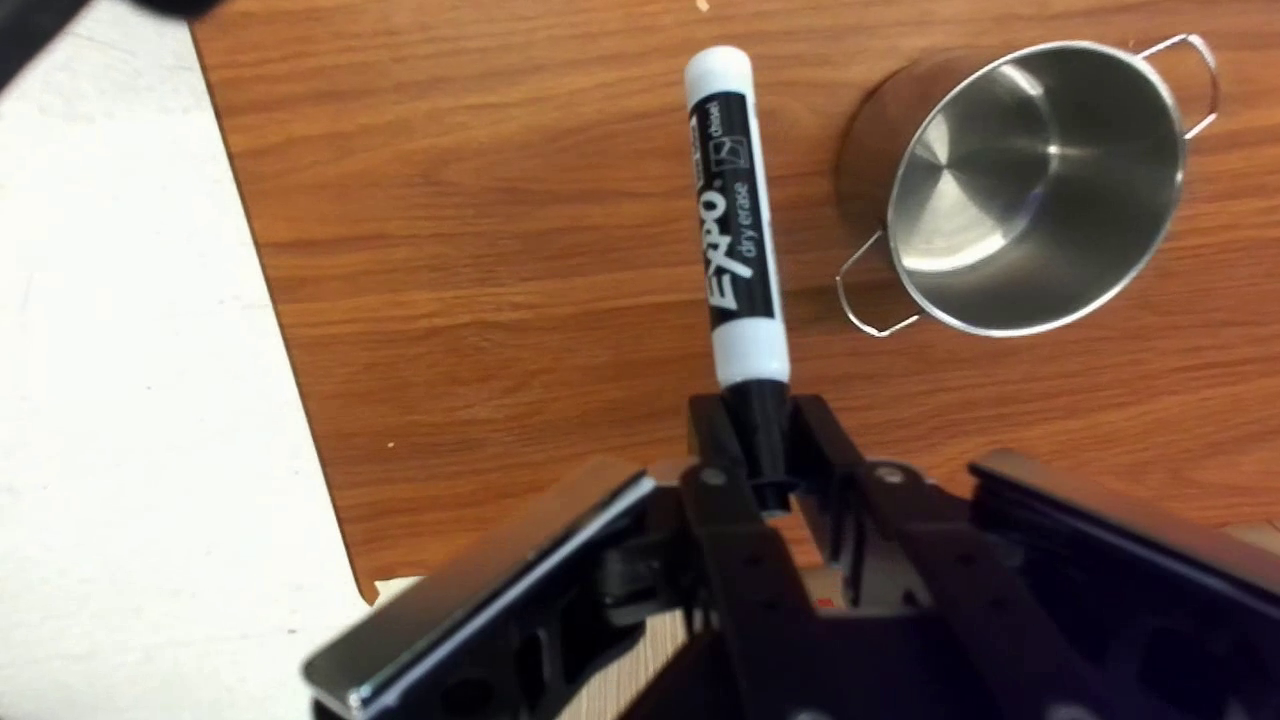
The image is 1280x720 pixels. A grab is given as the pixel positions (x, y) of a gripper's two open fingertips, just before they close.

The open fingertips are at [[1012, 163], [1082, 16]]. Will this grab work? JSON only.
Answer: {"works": true}

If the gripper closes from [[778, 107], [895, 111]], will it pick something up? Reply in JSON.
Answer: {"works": false, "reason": "finger_hits_object"}

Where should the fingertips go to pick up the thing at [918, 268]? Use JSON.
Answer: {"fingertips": [[828, 242], [996, 174]]}

